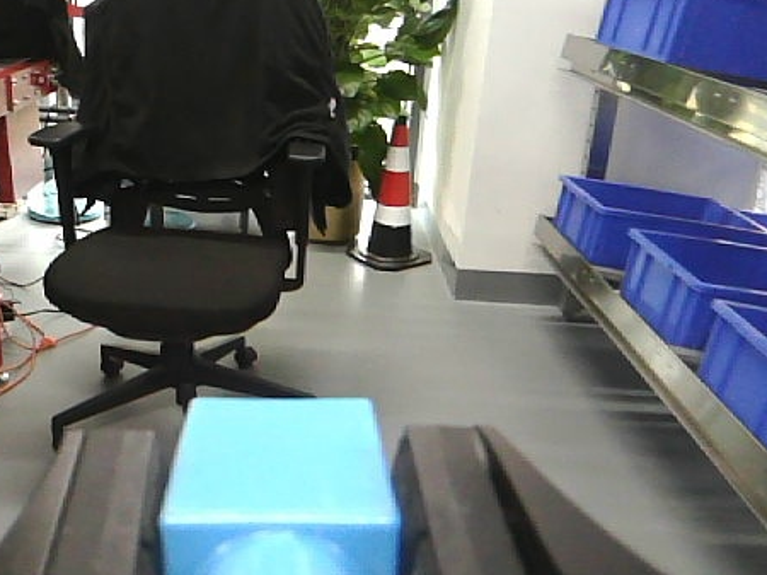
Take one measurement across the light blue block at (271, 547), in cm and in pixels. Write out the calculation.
Real size ~ 2.6 cm
Endpoints: (161, 547), (399, 547)
Apparent size = 399 - 161 = 238 px
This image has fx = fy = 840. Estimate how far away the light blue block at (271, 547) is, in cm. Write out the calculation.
Distance from the camera = focal length * real size / apparent size = 840 * 2.6 / 238 = 9.2 cm
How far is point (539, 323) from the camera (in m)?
2.572
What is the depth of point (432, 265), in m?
2.981
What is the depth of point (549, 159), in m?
2.497
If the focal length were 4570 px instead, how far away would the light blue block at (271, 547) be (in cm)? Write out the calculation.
Distance from the camera = focal length * real size / apparent size = 4570 * 2.6 / 238 = 49.9 cm
